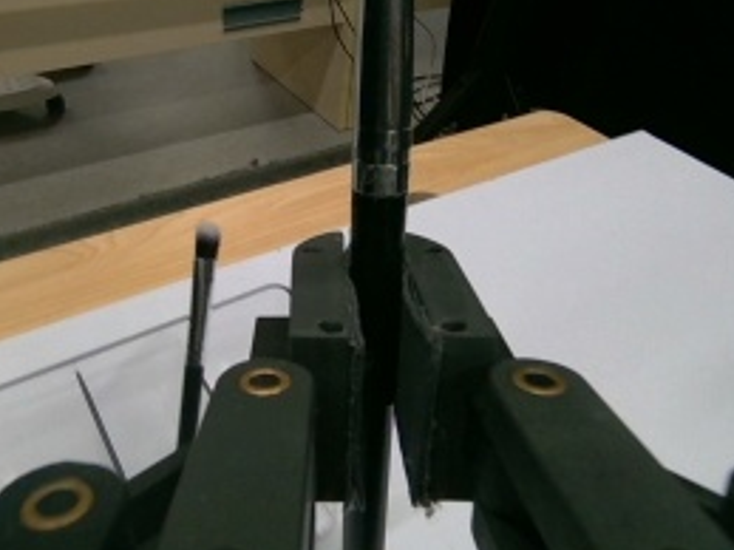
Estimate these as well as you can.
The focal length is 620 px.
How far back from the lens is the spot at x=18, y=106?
The camera is 1586 mm from the spot at x=18, y=106.

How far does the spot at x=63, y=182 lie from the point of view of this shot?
Approximately 1472 mm.

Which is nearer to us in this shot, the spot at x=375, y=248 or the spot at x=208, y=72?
That would be the spot at x=375, y=248.

